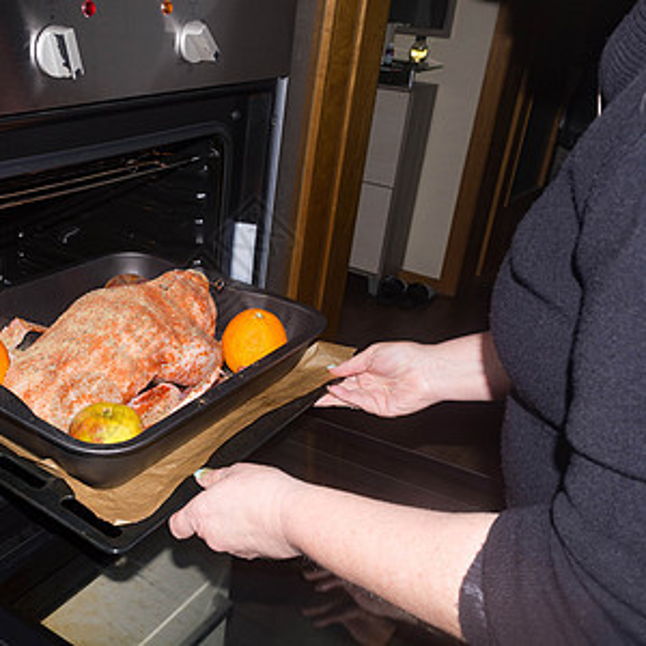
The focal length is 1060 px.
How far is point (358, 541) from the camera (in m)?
0.880
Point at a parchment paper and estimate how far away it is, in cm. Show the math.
Pixel: (186, 455)
Edge pixels: (65, 481), (349, 356)
Span in pixels = √((349 - 65)² + (481 - 356)²) = 310 px
True span ≈ 31.7 cm
Depth = focal length × true span / span in pixels = 1060 × 31.7 / 310 = 108.4 cm
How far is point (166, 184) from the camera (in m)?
1.363
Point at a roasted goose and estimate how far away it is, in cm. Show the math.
Pixel: (121, 349)
Edge pixels: (5, 382), (214, 324)
Span in pixels = √((214 - 5)² + (382 - 324)²) = 217 px
True span ≈ 24.3 cm
Depth = focal length × true span / span in pixels = 1060 × 24.3 / 217 = 118.7 cm
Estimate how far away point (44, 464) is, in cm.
104.2
